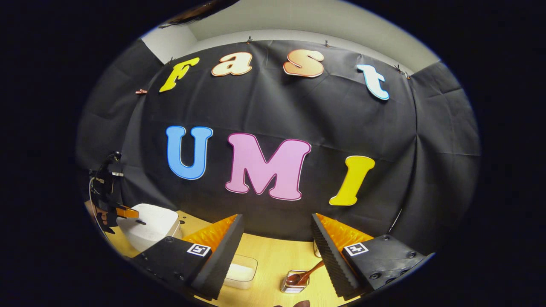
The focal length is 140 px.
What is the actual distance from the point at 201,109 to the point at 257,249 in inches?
32.76

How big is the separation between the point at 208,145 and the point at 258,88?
1.233ft

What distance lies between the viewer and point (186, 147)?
588 mm

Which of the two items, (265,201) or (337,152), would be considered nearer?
(337,152)

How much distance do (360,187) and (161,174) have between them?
110.7 centimetres

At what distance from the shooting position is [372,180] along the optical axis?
536mm

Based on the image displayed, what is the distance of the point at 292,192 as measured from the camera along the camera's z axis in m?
0.59

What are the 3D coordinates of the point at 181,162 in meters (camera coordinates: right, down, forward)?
(-0.489, 0.032, 0.598)

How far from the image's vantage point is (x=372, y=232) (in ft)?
1.64

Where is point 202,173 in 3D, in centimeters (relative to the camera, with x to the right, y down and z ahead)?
(-34.9, 8.9, 60.2)

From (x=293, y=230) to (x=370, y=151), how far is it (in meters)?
0.60

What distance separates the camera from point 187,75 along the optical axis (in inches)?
21.35

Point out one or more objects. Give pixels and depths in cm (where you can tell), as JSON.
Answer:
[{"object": "holder", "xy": [293, 290]}, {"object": "wooden table", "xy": [277, 260], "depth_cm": 44.7}, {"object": "white rice cooker", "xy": [149, 228]}]

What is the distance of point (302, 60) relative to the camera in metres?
0.54

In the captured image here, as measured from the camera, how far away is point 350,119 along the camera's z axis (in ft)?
1.71

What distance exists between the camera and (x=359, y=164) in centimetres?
53.5
